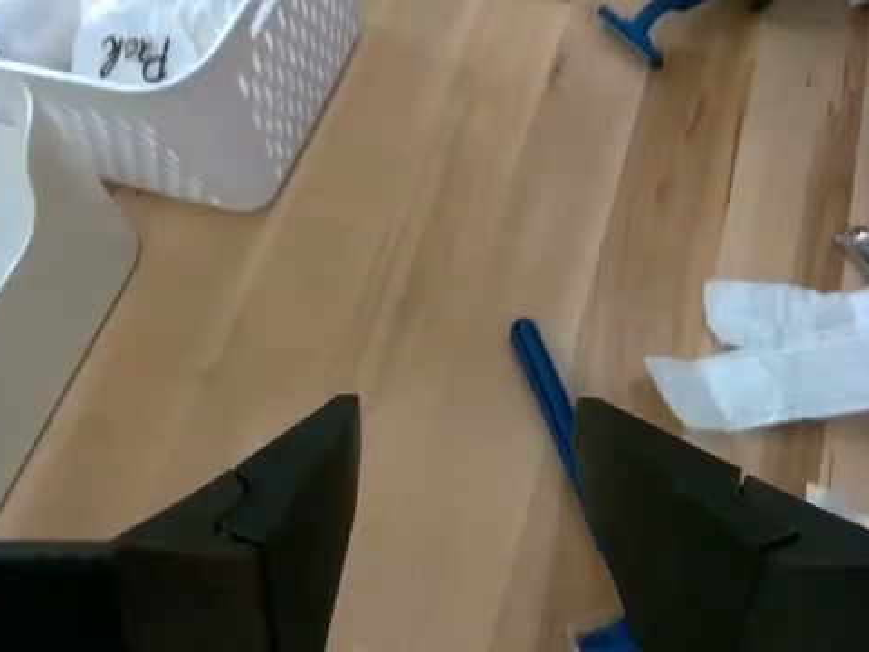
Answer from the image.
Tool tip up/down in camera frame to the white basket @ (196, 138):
up
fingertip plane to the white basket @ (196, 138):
12.4 centimeters
